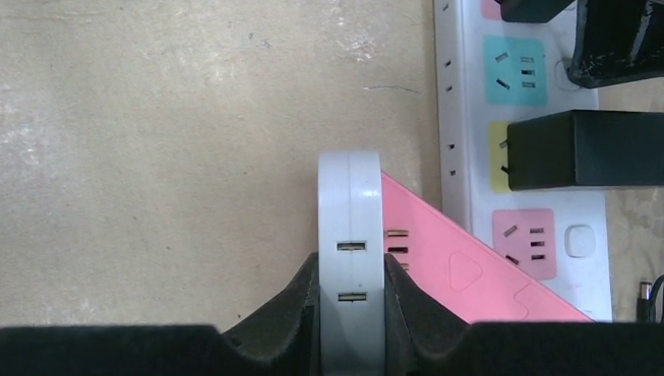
Q: Who's farther from the camera here, the spot at pixel column 128, row 118 or the spot at pixel column 312, row 277?
A: I think the spot at pixel column 128, row 118.
Q: Between the spot at pixel column 525, row 163 and the spot at pixel column 286, row 104, what's the distance in inches?
A: Somewhere around 4.5 inches.
Q: How far off is the spot at pixel column 21, row 79 from the spot at pixel column 156, row 122 in inches?
A: Best guess: 2.3 inches.
Q: At what distance from the camera does the spot at pixel column 485, row 279 appear in inches?
A: I'd estimate 6.5 inches.
Q: From this vantage point, how far off is the spot at pixel column 21, row 79 in inches?
A: It's roughly 7.8 inches from the lens.
Q: I want to know how far the spot at pixel column 525, row 163 is from the camera. [inches]
A: 7.4 inches.
Q: The spot at pixel column 128, row 118 from the spot at pixel column 485, row 279, distance in inches?
A: Somewhere around 6.7 inches.
